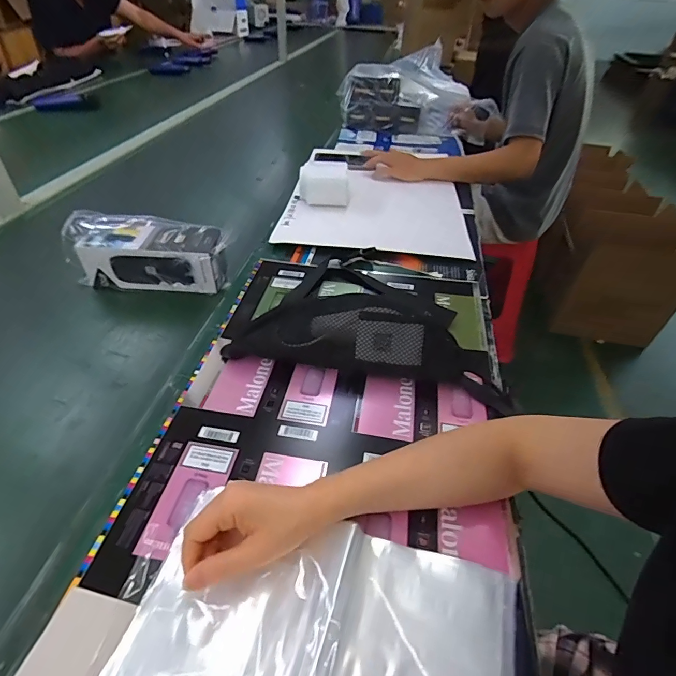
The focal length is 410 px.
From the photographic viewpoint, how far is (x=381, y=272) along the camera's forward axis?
68.8 centimetres

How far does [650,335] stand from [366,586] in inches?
75.29

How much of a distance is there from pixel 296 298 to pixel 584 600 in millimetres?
537

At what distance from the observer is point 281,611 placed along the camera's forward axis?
1.055 feet

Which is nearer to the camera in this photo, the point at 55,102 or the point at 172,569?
the point at 172,569

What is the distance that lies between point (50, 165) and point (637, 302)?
230.9 centimetres

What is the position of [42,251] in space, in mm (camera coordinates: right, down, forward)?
(-587, -172, 818)

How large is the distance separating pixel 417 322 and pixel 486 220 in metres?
0.898

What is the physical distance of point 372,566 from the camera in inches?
13.93

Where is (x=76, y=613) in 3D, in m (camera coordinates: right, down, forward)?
(-0.205, 0.216, 0.323)

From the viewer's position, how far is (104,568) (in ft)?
1.141

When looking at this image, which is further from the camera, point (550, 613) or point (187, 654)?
point (550, 613)

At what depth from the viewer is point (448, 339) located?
490mm

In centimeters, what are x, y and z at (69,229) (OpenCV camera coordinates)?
(-39.8, -16.0, 60.9)

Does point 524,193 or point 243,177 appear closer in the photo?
point 524,193

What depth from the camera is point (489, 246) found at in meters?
1.287

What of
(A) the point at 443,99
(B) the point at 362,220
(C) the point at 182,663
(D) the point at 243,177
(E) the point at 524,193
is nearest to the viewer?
(C) the point at 182,663

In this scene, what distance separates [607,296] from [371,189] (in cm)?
127.1

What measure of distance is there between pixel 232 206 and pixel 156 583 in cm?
115.0

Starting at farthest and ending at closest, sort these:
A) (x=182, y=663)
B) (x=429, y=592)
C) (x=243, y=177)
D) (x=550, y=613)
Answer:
1. (x=243, y=177)
2. (x=550, y=613)
3. (x=429, y=592)
4. (x=182, y=663)

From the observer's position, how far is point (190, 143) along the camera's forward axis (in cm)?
114.8

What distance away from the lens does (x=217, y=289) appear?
2.141 feet

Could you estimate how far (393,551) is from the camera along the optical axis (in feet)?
1.184
